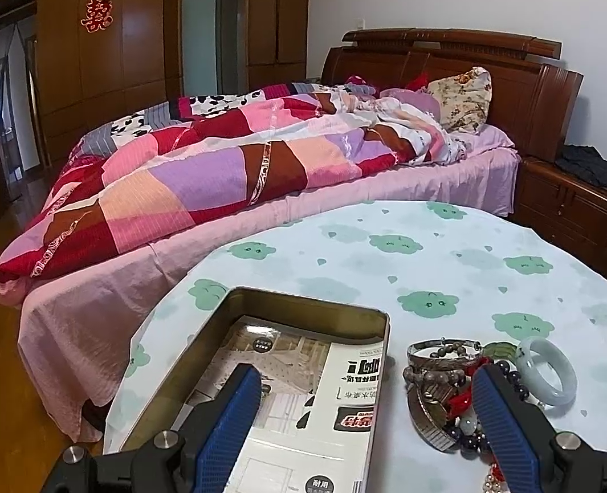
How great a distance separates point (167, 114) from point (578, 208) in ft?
6.922

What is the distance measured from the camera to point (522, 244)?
434 mm

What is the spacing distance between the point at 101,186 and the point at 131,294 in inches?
16.68

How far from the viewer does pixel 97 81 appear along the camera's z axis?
2.447m

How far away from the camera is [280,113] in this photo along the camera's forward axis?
1282mm

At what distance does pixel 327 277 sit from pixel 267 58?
3304 mm

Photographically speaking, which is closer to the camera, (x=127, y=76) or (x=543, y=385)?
(x=543, y=385)

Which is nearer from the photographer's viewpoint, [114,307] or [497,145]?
[114,307]

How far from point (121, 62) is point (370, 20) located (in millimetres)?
2144

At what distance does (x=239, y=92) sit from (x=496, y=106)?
2428 mm

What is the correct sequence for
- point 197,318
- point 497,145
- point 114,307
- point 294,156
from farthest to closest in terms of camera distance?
1. point 497,145
2. point 294,156
3. point 114,307
4. point 197,318

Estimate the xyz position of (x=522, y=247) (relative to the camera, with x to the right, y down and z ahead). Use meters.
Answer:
(0.309, -0.003, 0.428)

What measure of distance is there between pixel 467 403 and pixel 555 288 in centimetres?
24.5

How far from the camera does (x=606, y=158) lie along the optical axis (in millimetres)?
1200

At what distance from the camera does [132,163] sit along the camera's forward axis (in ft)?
3.270

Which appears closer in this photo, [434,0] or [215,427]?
[215,427]

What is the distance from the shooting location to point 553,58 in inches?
47.32

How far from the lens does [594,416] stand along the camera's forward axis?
198mm

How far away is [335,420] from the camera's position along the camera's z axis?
0.795 ft

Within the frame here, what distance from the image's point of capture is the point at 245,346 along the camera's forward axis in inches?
12.44

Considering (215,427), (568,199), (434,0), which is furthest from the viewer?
(434,0)

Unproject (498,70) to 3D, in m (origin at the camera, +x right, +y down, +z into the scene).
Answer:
(0.941, -0.929, 1.421)

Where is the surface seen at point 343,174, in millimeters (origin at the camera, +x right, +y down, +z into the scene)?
(121, -225, 1067)
